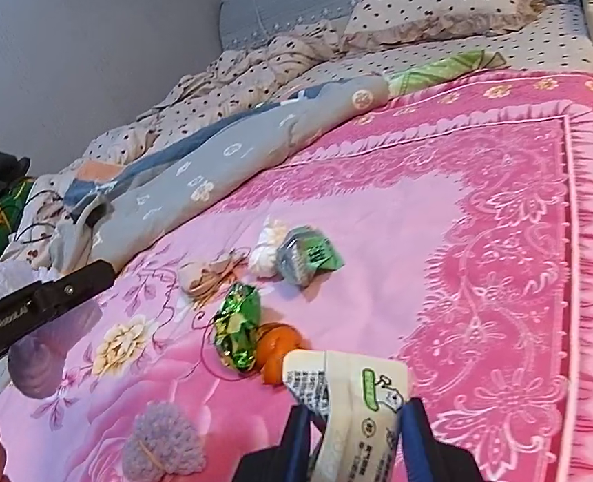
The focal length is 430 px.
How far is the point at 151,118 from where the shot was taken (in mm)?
1823

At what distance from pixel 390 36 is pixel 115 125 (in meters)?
1.40

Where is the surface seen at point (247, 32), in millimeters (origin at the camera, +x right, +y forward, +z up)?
(-326, 2348, 1273)

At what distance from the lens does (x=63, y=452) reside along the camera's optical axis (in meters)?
0.38

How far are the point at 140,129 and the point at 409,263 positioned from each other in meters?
1.35

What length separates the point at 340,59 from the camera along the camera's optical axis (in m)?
1.63

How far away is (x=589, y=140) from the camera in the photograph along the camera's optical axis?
0.41 m

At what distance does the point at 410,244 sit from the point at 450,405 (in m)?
0.20

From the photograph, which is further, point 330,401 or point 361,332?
point 361,332

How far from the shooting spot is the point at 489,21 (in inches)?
49.12

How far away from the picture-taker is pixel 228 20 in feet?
8.02

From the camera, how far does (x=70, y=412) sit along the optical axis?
0.44 metres

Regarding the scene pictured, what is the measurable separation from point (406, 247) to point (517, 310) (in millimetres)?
147

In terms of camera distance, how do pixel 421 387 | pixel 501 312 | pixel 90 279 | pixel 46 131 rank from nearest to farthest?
pixel 90 279 < pixel 421 387 < pixel 501 312 < pixel 46 131

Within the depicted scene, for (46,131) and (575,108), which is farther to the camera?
(46,131)

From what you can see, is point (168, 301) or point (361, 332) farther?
point (168, 301)

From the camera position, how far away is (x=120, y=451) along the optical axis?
0.35 meters

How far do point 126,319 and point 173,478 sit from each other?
333mm

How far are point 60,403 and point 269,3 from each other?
2.38 m

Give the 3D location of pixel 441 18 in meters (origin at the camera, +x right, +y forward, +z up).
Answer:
(0.504, 1.374, 0.861)

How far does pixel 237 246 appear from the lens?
1.909 ft

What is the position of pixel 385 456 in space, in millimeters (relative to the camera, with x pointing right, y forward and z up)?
(23, 101, -57)

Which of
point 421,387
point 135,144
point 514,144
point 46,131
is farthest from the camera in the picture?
point 46,131
